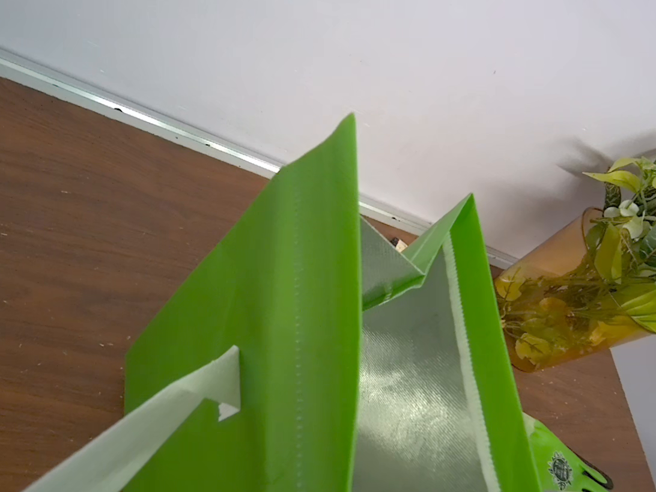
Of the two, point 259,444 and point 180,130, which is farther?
point 180,130

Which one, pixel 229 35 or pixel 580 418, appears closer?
pixel 229 35

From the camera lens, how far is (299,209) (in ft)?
0.445

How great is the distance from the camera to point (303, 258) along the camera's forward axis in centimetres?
12.6

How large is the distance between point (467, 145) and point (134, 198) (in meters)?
0.393

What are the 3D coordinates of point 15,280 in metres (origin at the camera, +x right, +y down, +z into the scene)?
(-0.243, 0.027, 0.317)

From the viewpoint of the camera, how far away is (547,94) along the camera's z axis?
0.481m

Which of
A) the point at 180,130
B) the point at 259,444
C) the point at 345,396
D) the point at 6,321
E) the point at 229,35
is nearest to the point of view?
the point at 345,396

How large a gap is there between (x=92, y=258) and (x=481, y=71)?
0.424 meters

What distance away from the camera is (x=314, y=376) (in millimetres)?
106

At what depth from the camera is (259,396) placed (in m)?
0.124

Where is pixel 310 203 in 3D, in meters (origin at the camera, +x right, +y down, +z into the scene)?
(-0.005, -0.011, 0.132)

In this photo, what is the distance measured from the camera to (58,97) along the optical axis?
1.397 ft

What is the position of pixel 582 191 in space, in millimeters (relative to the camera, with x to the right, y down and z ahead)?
(370, -70, 600)

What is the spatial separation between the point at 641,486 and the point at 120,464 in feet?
2.573

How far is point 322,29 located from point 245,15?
2.90 inches

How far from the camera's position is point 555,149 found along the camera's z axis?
0.540 meters

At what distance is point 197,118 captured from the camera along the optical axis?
493mm

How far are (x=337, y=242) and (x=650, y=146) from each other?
0.598 metres

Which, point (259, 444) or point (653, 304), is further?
point (653, 304)

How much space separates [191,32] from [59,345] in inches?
11.66

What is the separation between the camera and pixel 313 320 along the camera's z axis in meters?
0.113

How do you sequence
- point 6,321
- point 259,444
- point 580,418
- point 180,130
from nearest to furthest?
point 259,444, point 6,321, point 180,130, point 580,418
